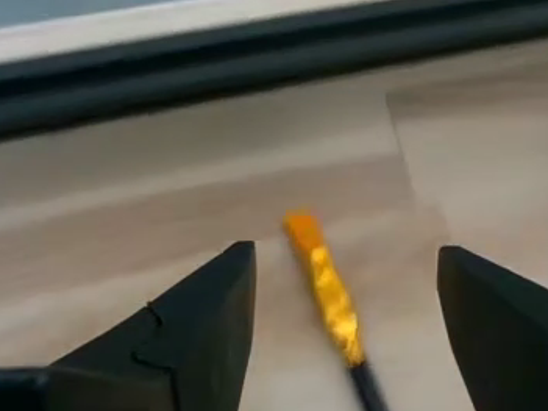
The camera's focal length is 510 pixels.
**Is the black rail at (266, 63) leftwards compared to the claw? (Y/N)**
Y

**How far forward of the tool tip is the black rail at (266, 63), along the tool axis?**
7.7 centimetres

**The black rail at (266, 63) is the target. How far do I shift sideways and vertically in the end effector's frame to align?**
2.3 centimetres to the left, 3.3 centimetres up

